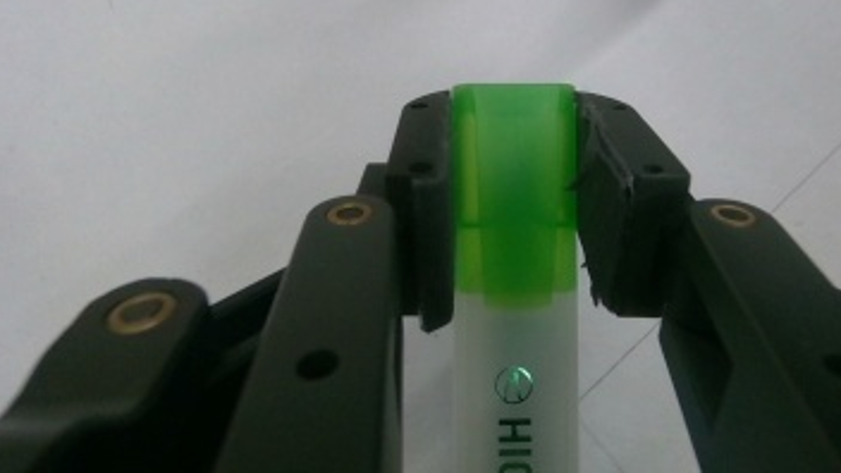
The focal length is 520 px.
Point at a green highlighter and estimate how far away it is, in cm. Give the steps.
Position in the image: (514, 213)
Edges: (455, 278), (576, 278)
Span in pixels = 576 − 455 = 121 px
Physical span ≈ 2.1 cm
Distance from the camera = focal length × physical span ÷ span in pixels = 520 × 2.1 ÷ 121 = 9.0 cm
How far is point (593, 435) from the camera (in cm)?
14.5
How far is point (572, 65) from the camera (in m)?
0.179
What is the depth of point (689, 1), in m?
0.189
